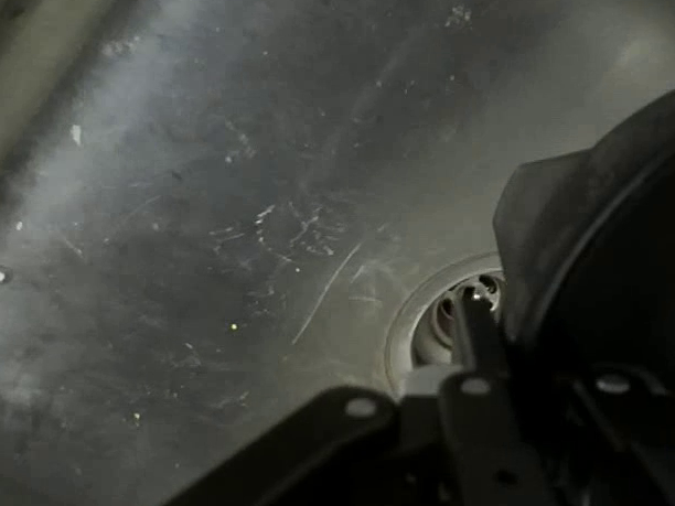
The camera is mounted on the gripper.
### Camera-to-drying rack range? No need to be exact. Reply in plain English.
I can't spot any drying rack.

